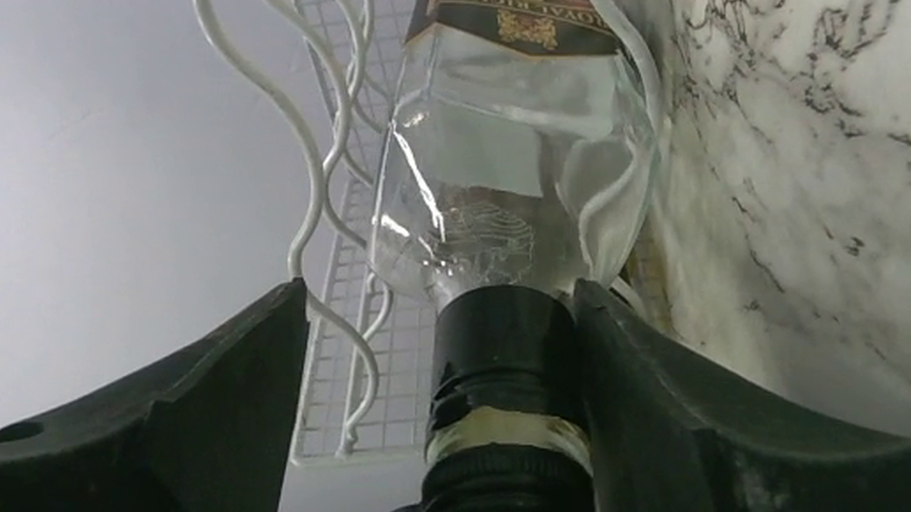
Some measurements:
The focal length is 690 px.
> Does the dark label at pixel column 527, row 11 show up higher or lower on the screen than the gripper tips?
higher
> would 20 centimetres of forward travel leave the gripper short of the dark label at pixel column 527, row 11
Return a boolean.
false
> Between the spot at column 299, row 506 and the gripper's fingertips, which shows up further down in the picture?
the spot at column 299, row 506
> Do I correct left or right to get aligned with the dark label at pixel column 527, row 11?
right
